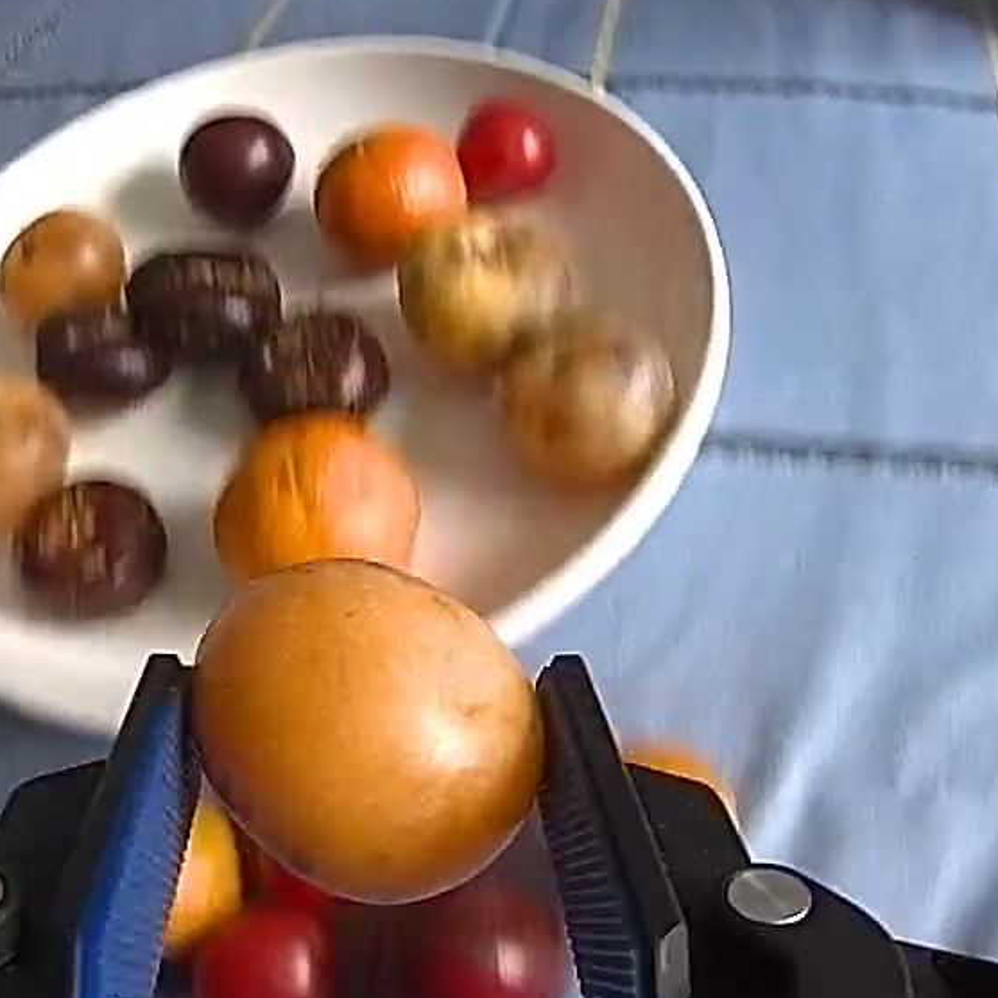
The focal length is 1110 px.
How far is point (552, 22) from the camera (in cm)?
42.6
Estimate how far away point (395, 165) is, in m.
0.31
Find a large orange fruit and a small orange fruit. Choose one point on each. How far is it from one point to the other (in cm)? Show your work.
Large orange fruit: at (368, 726), depth ≈ 10.1 cm
Small orange fruit: at (387, 185), depth ≈ 31.2 cm
Difference in the image plane ≈ 9.4 cm
Depth difference = 31.2 − 10.1 = 21.1 cm
Total distance = √(difference in the image plane² + depth difference²) = √(9.4² + 21.1²) = 23.1 cm
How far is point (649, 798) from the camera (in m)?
0.09
